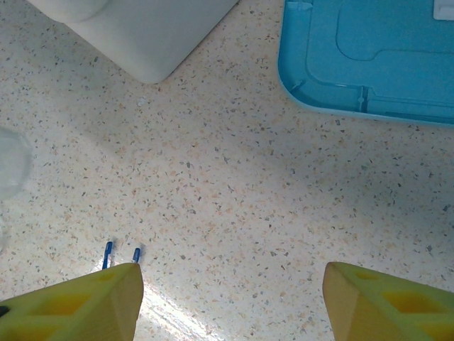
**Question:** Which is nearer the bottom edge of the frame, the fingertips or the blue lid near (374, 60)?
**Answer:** the fingertips

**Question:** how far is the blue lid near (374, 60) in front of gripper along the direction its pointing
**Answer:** 16.2 cm

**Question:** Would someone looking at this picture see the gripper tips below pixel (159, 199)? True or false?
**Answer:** true

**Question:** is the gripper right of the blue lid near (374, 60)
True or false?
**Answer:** false

